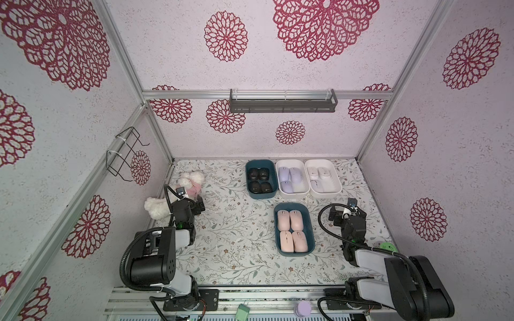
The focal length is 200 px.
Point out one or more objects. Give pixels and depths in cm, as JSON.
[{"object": "black mouse", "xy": [252, 173], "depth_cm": 113.2}, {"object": "large purple mouse bottom", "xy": [296, 174], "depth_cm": 112.3}]
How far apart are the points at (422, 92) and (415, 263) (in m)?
0.702
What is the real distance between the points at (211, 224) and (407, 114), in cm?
103.8
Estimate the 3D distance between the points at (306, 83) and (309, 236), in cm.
70.0
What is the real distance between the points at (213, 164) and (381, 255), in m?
0.949
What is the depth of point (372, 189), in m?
1.154
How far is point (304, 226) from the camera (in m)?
0.939
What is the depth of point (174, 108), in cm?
101.5
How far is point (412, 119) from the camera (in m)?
0.872
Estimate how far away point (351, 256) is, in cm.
67.9
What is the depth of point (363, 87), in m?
0.942
